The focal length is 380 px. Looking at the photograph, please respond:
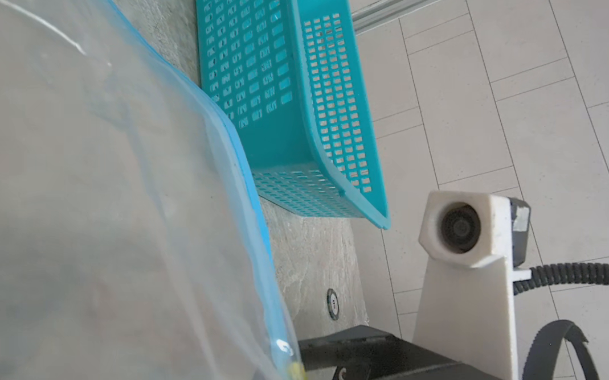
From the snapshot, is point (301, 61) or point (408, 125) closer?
point (301, 61)

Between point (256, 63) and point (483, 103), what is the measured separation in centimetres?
58.7

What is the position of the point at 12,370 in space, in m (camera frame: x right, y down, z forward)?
(-0.114, 0.066, 0.146)

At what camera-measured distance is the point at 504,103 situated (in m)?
0.72

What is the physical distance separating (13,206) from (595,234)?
757 mm

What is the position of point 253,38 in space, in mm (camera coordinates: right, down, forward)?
(-38, -105, 289)

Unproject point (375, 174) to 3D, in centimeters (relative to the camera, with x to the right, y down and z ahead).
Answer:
(8.5, -1.6, 46.4)

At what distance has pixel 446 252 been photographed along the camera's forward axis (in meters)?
0.18

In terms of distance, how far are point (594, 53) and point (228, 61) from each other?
0.69 meters

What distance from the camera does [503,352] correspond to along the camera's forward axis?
0.521 feet

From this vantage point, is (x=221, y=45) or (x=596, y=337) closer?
(x=221, y=45)

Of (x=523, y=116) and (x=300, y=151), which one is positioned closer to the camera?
(x=300, y=151)

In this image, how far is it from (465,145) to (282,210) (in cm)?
45.7

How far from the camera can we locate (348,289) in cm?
59.1

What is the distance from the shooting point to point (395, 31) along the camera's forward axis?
0.83 metres

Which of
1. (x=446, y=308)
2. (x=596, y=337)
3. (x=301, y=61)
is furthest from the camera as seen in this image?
(x=596, y=337)

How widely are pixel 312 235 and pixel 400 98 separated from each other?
0.42 meters

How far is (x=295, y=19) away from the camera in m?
0.26

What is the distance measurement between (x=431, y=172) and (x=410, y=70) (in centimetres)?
20.7

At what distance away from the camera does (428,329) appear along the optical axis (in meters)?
0.18

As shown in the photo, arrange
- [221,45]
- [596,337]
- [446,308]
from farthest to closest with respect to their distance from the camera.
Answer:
[596,337]
[221,45]
[446,308]

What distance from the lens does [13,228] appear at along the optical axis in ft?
0.52

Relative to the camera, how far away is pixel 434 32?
0.79m
